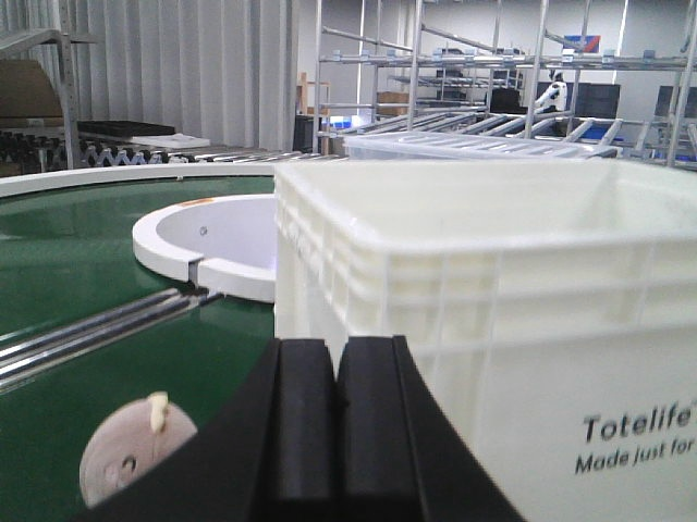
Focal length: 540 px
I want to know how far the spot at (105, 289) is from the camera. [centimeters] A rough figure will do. Close to 78 cm.
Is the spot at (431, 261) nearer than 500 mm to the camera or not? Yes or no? yes
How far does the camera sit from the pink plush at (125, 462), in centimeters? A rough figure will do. Looks like 34 cm.
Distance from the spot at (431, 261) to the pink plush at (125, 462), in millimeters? Approximately 238 mm.
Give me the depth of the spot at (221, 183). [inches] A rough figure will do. 65 in or so.
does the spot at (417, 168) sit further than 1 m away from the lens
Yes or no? no
